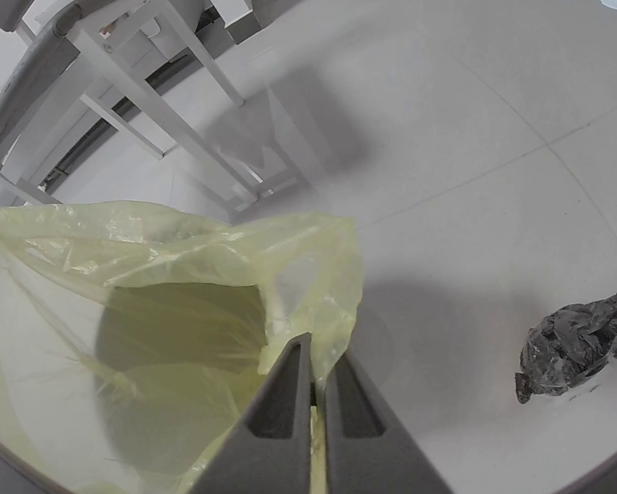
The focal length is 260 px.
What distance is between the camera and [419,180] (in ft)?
1.291

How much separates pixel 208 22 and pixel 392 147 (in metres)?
1.699

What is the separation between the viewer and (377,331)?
13.79 inches

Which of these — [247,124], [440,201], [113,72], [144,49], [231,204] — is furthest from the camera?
[144,49]

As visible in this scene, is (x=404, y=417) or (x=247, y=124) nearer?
(x=404, y=417)

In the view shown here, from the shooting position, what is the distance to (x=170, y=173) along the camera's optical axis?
71.5 cm

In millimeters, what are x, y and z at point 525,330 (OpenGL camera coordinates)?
(267, -115, -269)

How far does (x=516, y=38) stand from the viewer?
385 mm

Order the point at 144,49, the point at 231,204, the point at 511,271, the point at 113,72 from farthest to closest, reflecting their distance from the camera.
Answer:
1. the point at 144,49
2. the point at 231,204
3. the point at 511,271
4. the point at 113,72

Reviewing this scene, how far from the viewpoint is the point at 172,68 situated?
113.6cm

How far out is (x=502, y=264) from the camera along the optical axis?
12.03 inches

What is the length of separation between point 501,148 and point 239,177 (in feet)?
1.530

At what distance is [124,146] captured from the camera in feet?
3.246

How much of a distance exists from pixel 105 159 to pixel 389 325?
55.56 inches

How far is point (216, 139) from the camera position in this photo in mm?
674

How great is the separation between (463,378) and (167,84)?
5.071 ft

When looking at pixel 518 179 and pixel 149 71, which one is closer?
pixel 518 179

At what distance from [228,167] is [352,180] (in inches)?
8.70

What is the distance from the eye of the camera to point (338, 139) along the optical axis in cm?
49.2

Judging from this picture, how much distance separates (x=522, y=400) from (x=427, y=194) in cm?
29.9

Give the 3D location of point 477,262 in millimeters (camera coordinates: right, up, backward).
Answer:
(227, -27, -321)

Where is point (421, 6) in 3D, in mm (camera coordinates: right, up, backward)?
(344, 704, -548)

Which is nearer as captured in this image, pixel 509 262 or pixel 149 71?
pixel 509 262
